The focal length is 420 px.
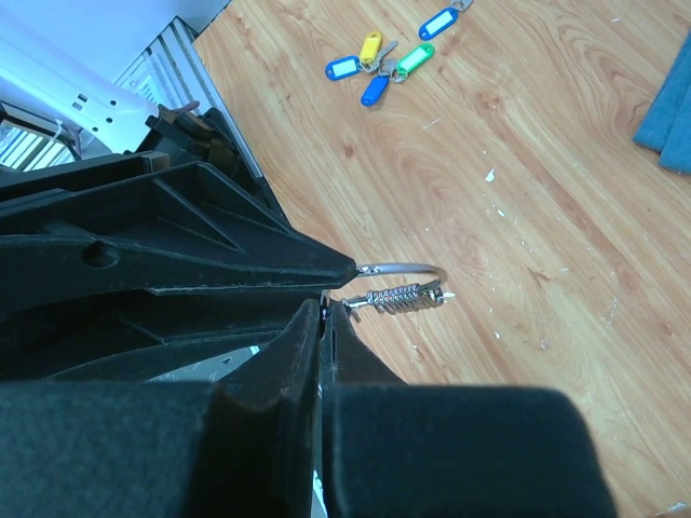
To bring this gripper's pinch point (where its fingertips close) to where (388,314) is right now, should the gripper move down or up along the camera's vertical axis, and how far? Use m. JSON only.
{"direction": "down", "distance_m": 0.046}

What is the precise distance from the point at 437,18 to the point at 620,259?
336 millimetres

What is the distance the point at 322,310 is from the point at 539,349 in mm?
342

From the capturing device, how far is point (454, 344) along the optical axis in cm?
43.9

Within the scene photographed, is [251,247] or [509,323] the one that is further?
[509,323]

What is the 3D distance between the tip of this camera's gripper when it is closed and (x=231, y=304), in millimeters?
37

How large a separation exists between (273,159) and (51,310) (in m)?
0.463

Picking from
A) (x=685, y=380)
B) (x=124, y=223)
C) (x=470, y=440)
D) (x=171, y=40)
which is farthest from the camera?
(x=171, y=40)

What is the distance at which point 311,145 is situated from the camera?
0.550 metres

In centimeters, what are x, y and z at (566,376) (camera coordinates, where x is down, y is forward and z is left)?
(11.2, 39.1, -21.0)

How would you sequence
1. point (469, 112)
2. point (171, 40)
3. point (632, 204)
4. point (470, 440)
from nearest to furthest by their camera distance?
point (470, 440)
point (632, 204)
point (469, 112)
point (171, 40)

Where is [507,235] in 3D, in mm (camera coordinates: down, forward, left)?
(-21, 430, -170)

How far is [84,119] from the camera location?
1.393 feet

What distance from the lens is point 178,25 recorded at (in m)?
0.698

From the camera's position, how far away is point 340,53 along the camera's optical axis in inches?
21.69

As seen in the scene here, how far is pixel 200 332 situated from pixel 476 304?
1.135 feet

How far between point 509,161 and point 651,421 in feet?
0.893

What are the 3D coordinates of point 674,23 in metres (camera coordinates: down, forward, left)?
(-0.220, 0.394, -0.313)

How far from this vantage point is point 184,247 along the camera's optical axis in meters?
0.135

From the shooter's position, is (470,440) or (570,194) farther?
(570,194)

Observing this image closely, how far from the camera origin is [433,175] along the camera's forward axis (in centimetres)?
47.4

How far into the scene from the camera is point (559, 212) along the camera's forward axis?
1.354ft

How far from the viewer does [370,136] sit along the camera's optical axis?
1.688 ft

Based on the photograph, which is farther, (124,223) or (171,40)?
(171,40)

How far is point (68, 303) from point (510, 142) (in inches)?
16.82

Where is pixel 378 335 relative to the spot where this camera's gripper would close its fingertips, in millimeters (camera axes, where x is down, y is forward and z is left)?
(69, 326, -47)

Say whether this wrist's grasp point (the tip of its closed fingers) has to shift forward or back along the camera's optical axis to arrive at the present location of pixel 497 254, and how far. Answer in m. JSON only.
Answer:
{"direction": "forward", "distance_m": 0.284}
